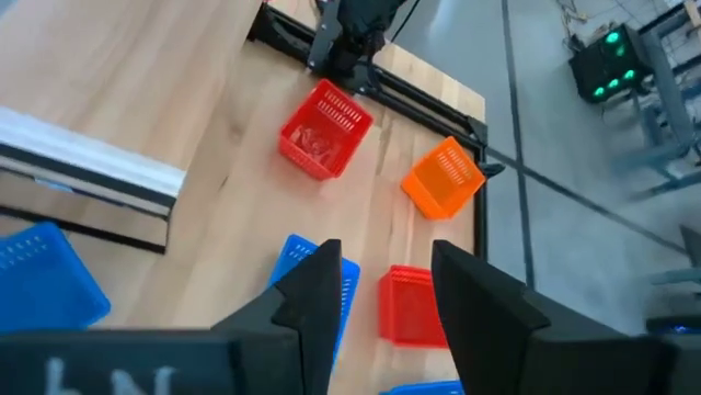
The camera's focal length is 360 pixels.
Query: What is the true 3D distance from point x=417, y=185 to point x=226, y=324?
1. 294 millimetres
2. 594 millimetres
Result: 2
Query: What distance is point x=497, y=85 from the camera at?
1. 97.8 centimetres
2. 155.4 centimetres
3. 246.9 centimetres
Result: 3
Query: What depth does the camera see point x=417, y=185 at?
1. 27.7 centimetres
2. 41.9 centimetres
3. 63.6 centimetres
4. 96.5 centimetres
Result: 3
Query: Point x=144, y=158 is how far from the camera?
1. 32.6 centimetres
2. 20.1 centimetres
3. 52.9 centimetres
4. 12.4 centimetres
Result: 1
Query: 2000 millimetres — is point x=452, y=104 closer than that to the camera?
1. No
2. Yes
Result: 2
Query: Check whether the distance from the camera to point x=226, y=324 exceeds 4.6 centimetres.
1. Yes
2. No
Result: 1
